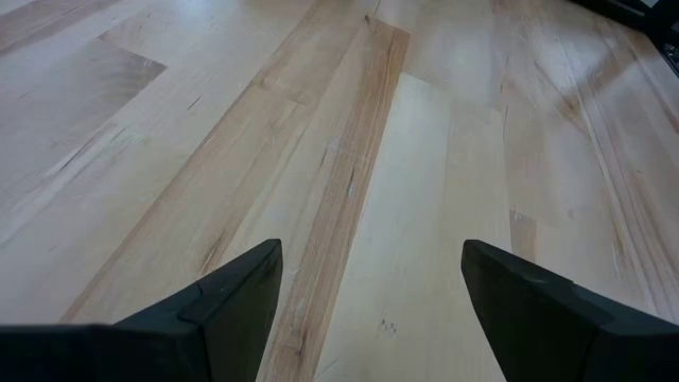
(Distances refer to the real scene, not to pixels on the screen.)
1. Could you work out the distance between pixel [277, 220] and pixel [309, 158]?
46 mm
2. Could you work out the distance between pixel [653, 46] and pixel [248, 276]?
741 mm
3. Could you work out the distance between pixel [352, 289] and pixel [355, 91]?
146 mm
